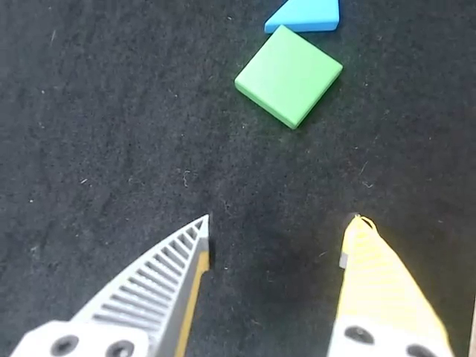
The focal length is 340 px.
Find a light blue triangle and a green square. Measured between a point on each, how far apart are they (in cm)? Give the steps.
Light blue triangle: pixel (304, 17), depth ≈ 16.1 cm
Green square: pixel (289, 75), depth ≈ 15.4 cm
Offset in the image plane ≈ 3.0 cm
Depth offset = 16.1 − 15.4 = 0.7 cm
Total distance = √(offset in the image plane² + depth offset²) = √(3.0² + 0.7²) = 3.1 cm
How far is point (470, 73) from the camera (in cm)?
15.4
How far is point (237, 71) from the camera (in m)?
0.165
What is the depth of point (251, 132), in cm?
15.9
